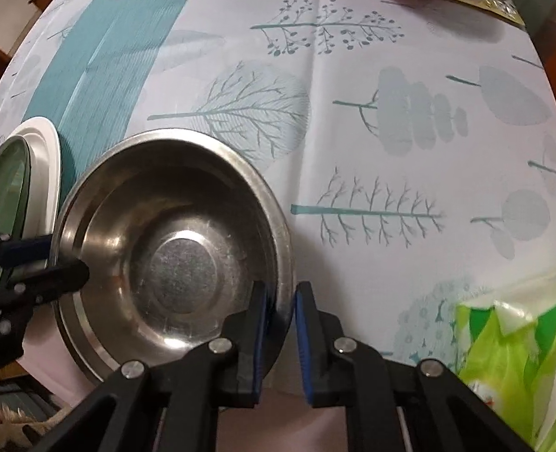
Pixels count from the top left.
viewer distance to the point at (437, 5): 18.3 cm.
the point at (491, 195) camera distance: 15.2 cm.
nearer item, the point at (453, 66) vs the point at (277, 277): The point at (277, 277).
the point at (343, 314) distance from lens: 15.6 cm.
